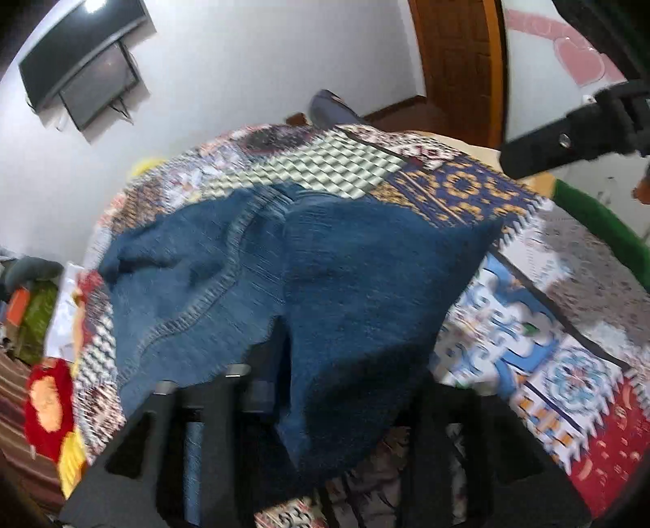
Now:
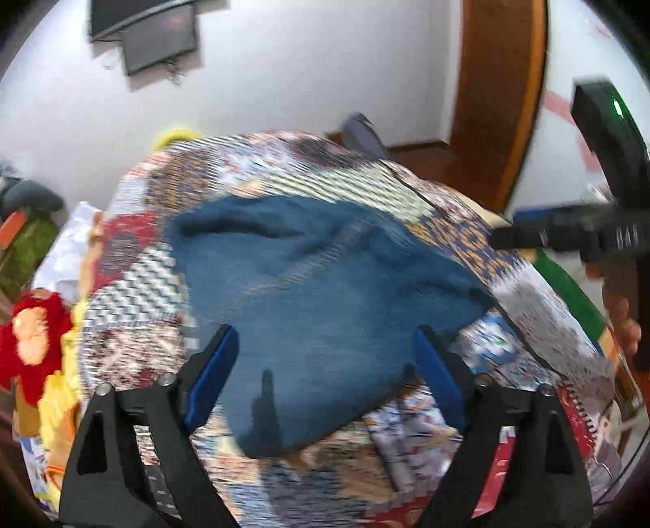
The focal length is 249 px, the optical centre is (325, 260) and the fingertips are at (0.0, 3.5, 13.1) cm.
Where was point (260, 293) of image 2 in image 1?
[153, 344]
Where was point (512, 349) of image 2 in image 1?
[548, 338]
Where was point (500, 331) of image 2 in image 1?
[526, 313]
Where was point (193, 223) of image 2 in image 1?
[105, 270]
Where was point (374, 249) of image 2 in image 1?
[262, 249]
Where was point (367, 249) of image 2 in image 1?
[257, 252]
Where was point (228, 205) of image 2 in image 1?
[124, 242]
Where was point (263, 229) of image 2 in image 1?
[155, 260]
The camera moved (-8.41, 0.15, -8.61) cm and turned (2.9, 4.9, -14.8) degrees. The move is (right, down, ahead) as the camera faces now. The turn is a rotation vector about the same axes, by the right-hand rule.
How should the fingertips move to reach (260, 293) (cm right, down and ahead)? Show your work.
Match in image 1: (153, 344)
Lens distortion: too large to triangulate
Depth ≈ 21.0 cm
Right of the camera ≈ -5.7 cm
Down from the camera ≈ 2.8 cm
Offset = (right, down, depth) − fingertips = (-5.7, 2.8, 21.0) − (0.0, 3.5, 13.1) = (-5.7, -0.7, 7.9) cm
Is that point where the fingertips would close? no
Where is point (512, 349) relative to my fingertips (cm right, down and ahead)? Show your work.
Match in image 1: (548, 338)
Lens distortion: too large to triangulate
Depth ≈ 22.0 cm
Right of the camera ≈ 22.1 cm
Down from the camera ≈ 10.5 cm
Offset = (right, down, depth) − fingertips = (22.1, 10.5, 22.0) − (0.0, 3.5, 13.1) = (22.1, 7.0, 8.9) cm
Is that point where the fingertips would close? no
